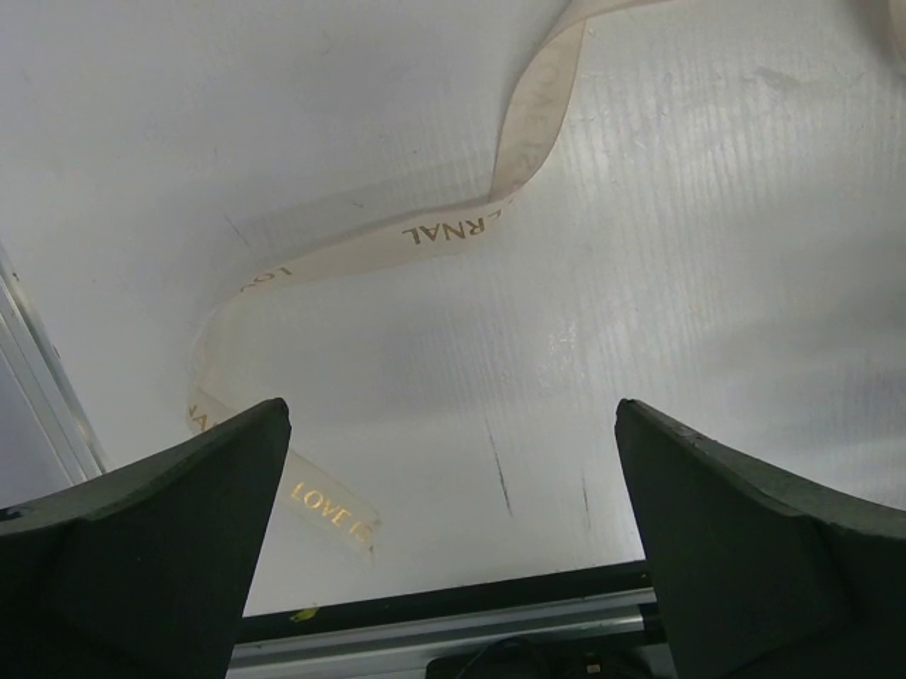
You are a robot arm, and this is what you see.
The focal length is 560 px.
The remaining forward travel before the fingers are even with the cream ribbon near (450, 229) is 10.9 cm.
